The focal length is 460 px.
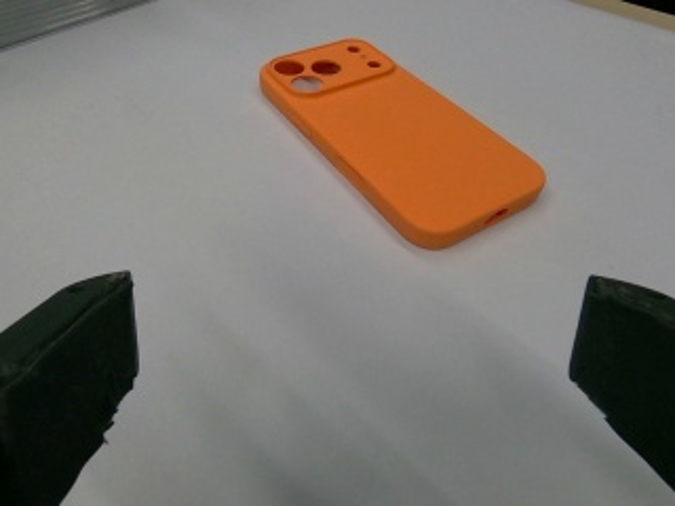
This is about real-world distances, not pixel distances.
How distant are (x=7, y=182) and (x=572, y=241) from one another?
9.97 inches

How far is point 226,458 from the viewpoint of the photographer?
133mm

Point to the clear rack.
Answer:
[9, 22]

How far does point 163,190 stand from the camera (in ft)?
0.67

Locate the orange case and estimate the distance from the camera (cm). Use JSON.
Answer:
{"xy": [406, 152], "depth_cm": 21.1}

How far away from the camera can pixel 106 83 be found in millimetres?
259

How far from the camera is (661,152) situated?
0.24 m

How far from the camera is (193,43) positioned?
292 mm

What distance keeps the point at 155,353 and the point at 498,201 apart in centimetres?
14.6

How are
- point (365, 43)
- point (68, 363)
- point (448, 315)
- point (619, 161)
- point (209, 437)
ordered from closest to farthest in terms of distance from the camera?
point (68, 363), point (209, 437), point (448, 315), point (619, 161), point (365, 43)

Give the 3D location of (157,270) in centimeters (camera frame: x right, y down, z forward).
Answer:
(-7.1, 0.7, 17.5)

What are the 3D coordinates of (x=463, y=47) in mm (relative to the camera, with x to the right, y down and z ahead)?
(81, -133, 302)

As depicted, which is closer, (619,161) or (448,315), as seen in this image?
(448,315)

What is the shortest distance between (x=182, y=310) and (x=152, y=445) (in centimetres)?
4.8

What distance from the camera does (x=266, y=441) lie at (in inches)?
5.38

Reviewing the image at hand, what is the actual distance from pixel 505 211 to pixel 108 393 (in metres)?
0.17

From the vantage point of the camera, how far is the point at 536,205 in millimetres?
208

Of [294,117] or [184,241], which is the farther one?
[294,117]

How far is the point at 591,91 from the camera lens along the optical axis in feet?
0.90
